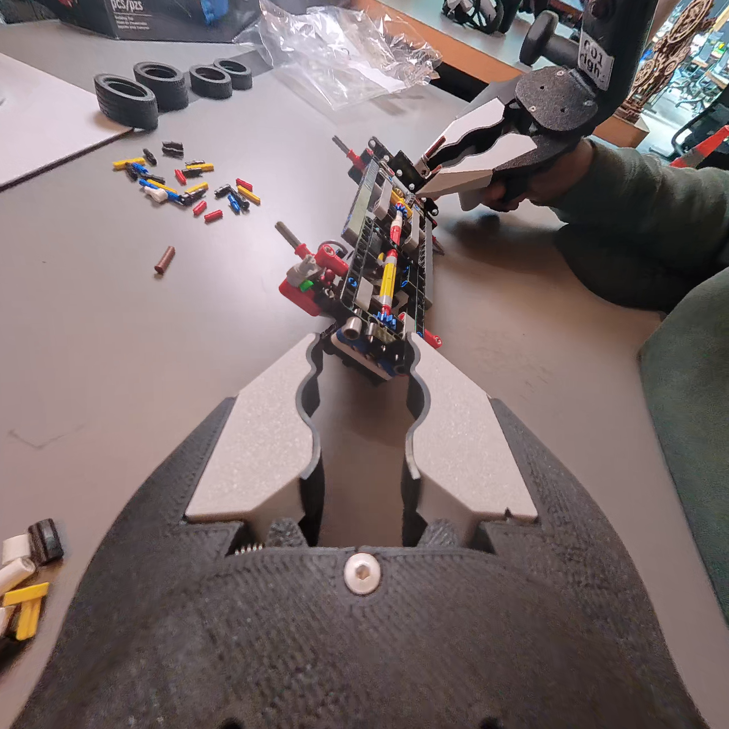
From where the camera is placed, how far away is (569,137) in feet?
0.82

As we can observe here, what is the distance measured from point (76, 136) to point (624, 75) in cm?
43.7

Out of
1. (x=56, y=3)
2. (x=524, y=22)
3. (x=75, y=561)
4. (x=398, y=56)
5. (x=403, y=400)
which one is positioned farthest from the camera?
(x=524, y=22)

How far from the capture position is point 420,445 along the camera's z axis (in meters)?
0.08

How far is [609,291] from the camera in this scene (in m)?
0.33

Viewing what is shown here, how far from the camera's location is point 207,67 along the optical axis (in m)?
0.35

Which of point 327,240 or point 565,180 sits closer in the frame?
point 327,240

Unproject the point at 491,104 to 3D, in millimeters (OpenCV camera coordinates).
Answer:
(112, -229, 269)

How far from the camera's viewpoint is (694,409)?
9.04 inches

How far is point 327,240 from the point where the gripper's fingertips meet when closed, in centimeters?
15.2

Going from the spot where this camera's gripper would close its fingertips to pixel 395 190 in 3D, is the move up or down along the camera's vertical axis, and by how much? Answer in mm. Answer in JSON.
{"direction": "up", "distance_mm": 122}

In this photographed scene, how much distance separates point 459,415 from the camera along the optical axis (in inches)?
3.46

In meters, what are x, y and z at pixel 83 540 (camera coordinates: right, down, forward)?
(-0.117, 0.074, 0.128)

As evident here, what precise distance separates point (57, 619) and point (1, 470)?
0.222ft

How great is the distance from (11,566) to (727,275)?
0.47 meters

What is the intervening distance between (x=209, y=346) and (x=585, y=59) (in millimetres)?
361

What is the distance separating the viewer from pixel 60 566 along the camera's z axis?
0.400 ft

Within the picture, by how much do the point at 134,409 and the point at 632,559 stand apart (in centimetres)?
29.9

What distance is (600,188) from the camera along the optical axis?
315 millimetres

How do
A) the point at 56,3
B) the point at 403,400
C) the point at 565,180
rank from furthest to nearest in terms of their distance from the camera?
1. the point at 56,3
2. the point at 565,180
3. the point at 403,400

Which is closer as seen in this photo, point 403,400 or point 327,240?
point 403,400

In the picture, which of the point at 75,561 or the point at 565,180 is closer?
the point at 75,561

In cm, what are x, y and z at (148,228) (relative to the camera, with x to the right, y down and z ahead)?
(-15.8, -9.9, 22.4)

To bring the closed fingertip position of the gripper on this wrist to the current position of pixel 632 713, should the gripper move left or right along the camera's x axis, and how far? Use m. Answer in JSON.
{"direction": "right", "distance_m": 0.033}

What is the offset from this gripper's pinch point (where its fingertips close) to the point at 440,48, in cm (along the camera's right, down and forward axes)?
(13.2, -53.7, 38.2)

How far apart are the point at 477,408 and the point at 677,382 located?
27.1 cm

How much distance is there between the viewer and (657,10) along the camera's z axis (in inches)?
19.57
